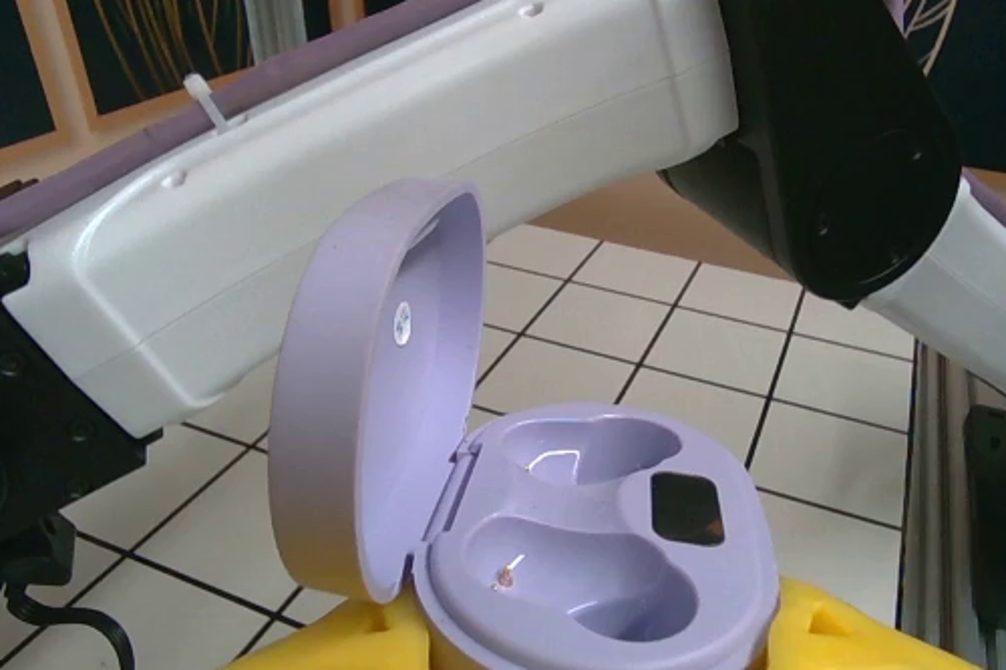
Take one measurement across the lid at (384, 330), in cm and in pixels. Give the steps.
Physical size ≈ 4.1 cm
Endpoints: (332, 591), (414, 180)
Size in the image = √((414 − 332)² + (591 − 180)²) = 419 px
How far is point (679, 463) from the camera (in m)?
0.106
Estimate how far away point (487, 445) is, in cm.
10.9
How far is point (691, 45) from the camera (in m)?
0.196
